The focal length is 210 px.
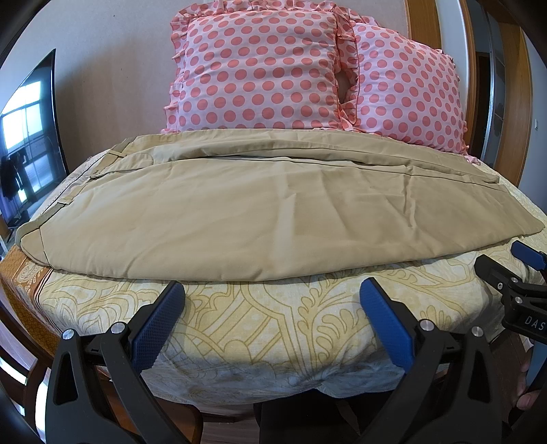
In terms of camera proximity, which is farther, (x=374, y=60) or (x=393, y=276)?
(x=374, y=60)

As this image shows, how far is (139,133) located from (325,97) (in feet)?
1.966

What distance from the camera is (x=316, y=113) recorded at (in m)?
0.439

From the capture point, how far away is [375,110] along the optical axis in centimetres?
43.4

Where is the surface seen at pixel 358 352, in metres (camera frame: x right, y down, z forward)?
(0.043, 0.065, 0.084)

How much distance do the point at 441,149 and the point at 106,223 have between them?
72.2cm

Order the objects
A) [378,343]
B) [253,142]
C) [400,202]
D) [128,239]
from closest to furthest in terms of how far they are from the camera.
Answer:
[378,343]
[128,239]
[400,202]
[253,142]

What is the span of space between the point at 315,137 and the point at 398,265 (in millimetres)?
257

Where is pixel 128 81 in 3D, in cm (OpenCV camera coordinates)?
(-49.1, -47.5, 46.1)

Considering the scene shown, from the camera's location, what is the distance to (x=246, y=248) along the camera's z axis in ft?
0.456

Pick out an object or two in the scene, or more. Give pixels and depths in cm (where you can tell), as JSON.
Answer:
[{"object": "yellow patterned cover", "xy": [274, 324], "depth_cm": 9.8}, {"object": "dark TV screen", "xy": [27, 137]}]

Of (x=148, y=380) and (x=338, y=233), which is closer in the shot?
(x=148, y=380)

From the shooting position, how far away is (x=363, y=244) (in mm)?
138

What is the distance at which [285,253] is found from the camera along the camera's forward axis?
0.135 metres

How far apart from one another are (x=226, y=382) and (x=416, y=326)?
9.7cm

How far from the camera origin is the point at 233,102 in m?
0.425

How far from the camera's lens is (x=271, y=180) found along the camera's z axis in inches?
8.78

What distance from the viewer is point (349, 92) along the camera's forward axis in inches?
19.31
